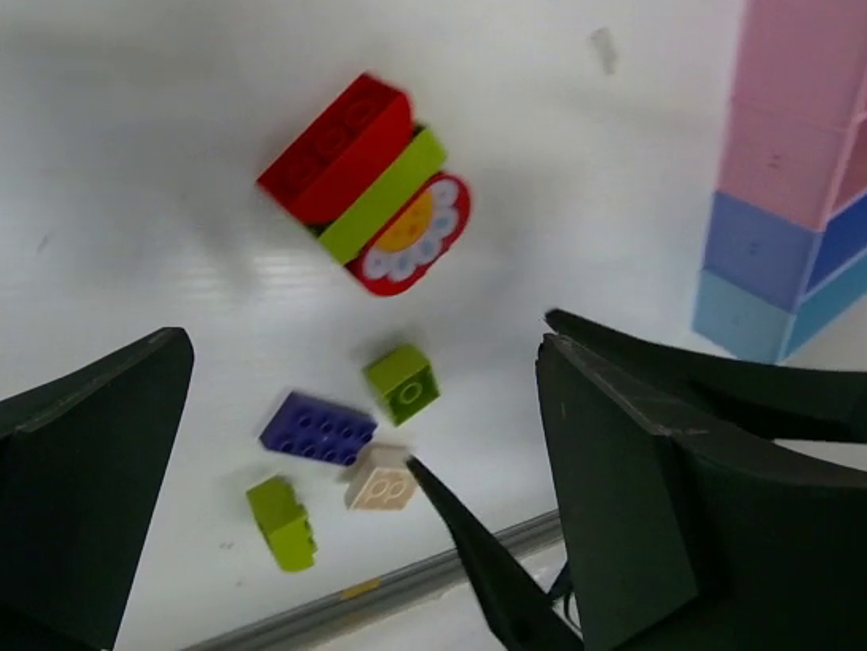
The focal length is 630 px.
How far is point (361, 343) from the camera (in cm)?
32.8
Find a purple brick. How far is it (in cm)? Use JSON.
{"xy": [319, 429], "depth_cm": 32.3}
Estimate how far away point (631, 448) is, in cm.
8.9
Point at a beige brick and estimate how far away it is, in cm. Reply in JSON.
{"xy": [383, 480], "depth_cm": 36.3}
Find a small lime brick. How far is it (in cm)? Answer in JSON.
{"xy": [402, 381], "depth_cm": 32.6}
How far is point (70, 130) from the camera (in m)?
0.203
